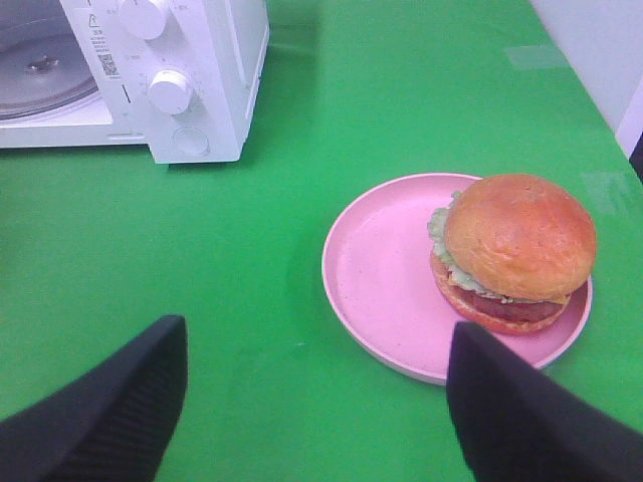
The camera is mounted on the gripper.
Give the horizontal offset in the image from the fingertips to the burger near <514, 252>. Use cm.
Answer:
13.2cm right
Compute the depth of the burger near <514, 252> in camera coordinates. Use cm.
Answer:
Approximately 33.5cm
